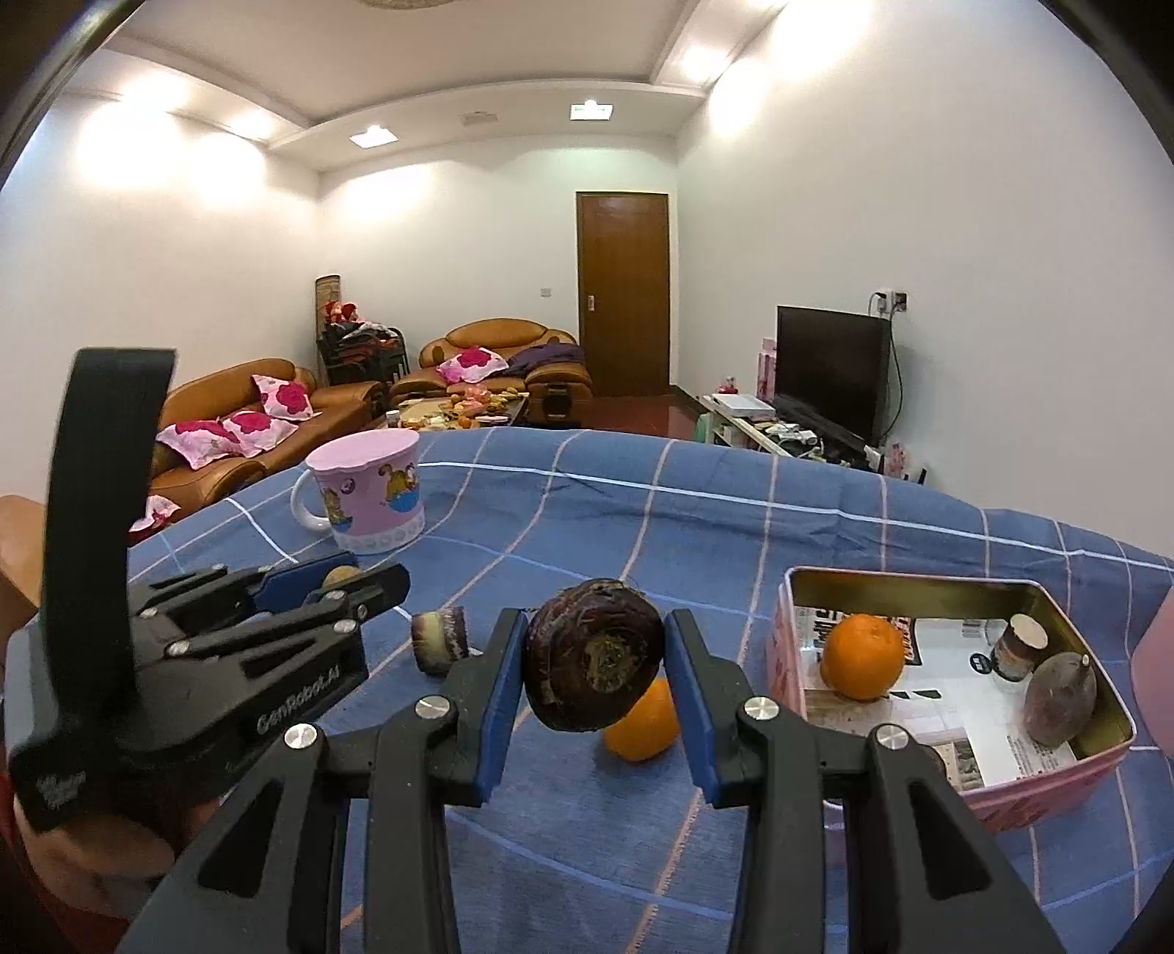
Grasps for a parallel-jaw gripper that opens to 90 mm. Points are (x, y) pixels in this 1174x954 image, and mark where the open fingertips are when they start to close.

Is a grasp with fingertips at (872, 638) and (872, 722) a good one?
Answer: Yes

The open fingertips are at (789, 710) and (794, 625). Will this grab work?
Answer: No

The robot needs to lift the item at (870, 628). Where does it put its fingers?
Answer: [[803, 671], [905, 669]]

